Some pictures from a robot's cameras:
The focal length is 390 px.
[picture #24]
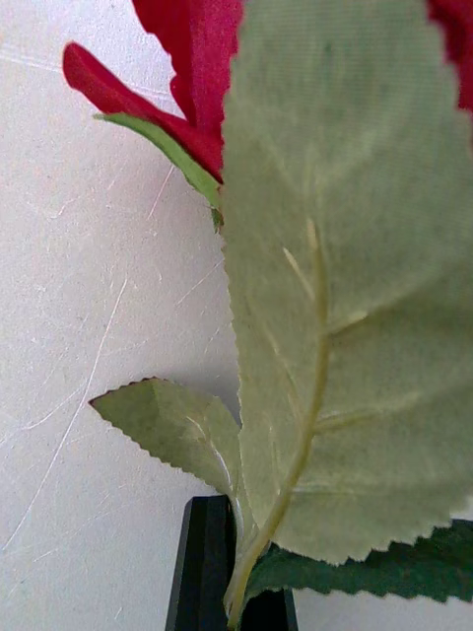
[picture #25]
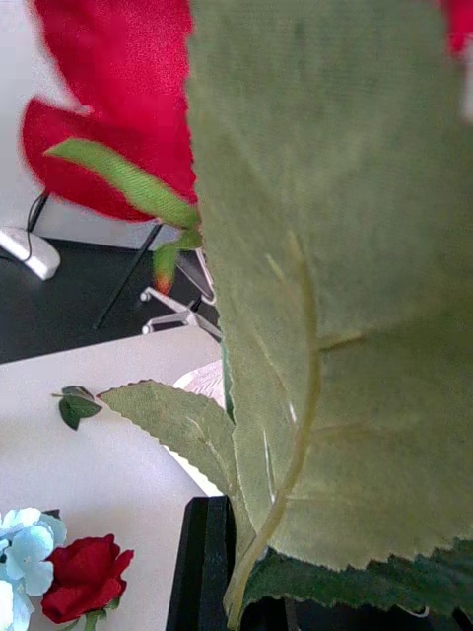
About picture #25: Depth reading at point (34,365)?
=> 61.9 centimeters.
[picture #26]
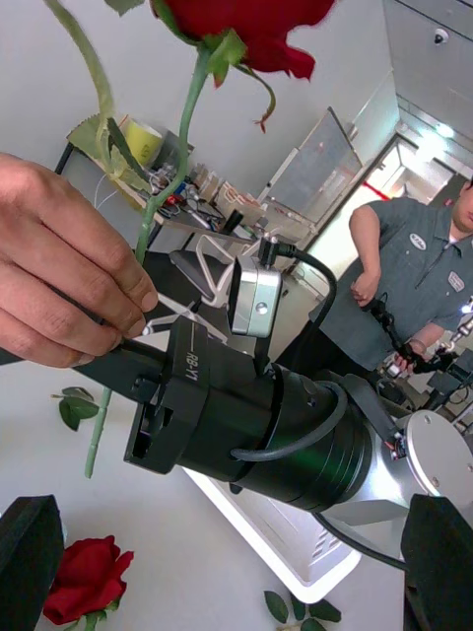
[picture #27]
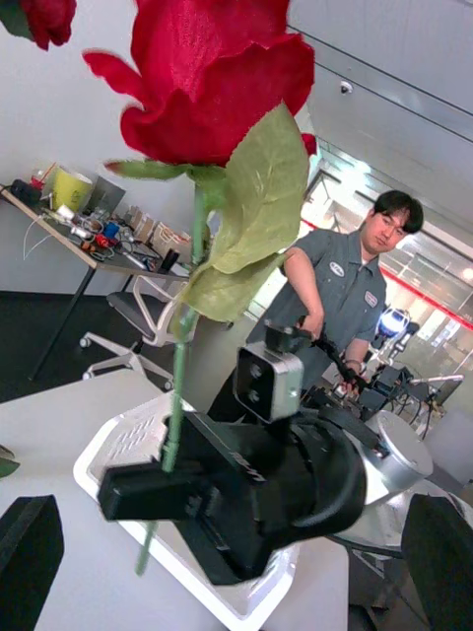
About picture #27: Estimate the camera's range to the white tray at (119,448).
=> 71.4 centimeters.
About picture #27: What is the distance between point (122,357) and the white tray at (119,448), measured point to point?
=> 199.2 centimeters.
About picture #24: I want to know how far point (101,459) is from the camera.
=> 9.9 centimeters.
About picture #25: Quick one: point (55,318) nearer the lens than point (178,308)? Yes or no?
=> Yes.
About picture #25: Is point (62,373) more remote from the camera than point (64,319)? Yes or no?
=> No.
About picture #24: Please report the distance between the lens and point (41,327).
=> 9.3 centimeters.
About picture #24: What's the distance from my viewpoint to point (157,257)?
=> 9.6 centimeters.
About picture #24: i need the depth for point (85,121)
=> 9.0 centimeters.
